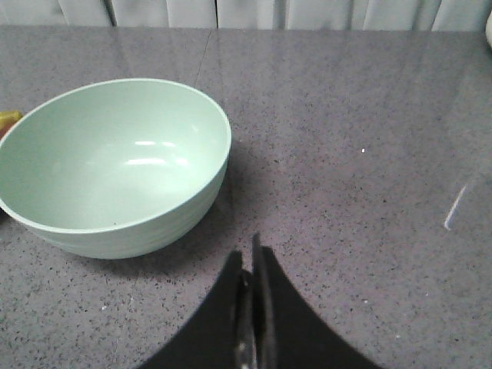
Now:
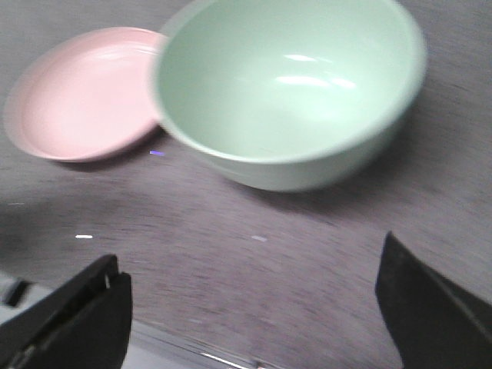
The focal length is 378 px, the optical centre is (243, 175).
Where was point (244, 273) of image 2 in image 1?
[87, 344]
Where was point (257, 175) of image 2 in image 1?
[90, 241]
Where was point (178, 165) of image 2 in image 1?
[18, 248]
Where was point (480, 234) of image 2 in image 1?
[288, 270]
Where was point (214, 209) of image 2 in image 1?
[57, 286]
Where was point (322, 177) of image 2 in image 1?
[152, 237]
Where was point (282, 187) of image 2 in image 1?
[118, 251]
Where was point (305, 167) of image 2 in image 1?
[132, 228]
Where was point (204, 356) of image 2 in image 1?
out of view
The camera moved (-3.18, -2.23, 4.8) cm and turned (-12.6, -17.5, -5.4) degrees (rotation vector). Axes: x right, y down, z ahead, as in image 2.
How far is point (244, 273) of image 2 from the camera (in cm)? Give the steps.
Same point in image 1: (87, 344)
Lens distortion: small
Corrected for the turn = (87, 344) rotated by (12.6, 17.5, 5.4) degrees = (207, 235)
Shift in y = 235 − 273 = -38 px
Pixels from centre = 235 − 175 = 60 px
Depth = (focal length × move down − pixels from centre × move ahead) / shift = (378 × (-2.23) − 60 × 4.8) / (-38) = (-842.94 − 288) / (-38) = -1130.94 / (-38) = 29.8 cm
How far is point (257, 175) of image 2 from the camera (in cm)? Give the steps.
Same point in image 1: (90, 241)
Lens distortion: small
Corrected for the turn = (90, 241) rotated by (12.6, 17.5, 5.4) degrees = (213, 147)
Shift in x = 213 − 257 = -44 px
Pixels from centre = 213 − 243 = -30 px
Depth = (focal length × move right − pixels from centre × move ahead) / shift = (378 × (-3.18) − (-30) × 4.8) / (-44) = (-1202.04 − (-144)) / (-44) = -1058.04 / (-44) = 24.0 cm
